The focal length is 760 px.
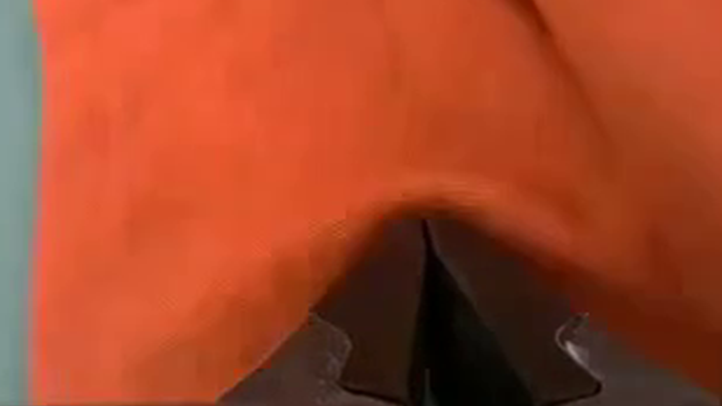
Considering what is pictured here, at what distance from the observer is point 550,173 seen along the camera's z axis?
11.0 centimetres

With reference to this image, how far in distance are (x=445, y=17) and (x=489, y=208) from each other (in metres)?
0.034

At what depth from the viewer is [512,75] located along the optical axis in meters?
0.116

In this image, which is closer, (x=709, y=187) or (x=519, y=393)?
(x=519, y=393)

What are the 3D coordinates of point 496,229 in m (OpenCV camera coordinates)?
(0.019, 0.003, 0.107)

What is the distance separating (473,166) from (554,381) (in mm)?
51

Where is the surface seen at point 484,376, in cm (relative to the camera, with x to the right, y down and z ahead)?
(1.2, 1.7, 7.6)

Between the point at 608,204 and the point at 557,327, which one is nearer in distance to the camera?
the point at 557,327

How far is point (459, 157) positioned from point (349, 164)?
1.7cm

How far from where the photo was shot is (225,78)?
12.8cm

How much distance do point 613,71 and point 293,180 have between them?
5.0cm

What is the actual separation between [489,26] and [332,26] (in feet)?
0.085

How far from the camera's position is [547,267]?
106mm

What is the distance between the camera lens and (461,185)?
0.362 ft

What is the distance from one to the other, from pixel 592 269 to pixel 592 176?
0.014 meters

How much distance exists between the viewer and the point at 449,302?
8.9 cm

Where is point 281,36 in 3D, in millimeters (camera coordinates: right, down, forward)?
(-14, -29, 127)

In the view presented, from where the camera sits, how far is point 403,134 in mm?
115

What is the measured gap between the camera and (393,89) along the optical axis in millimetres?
118

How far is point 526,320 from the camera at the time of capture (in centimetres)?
7.5
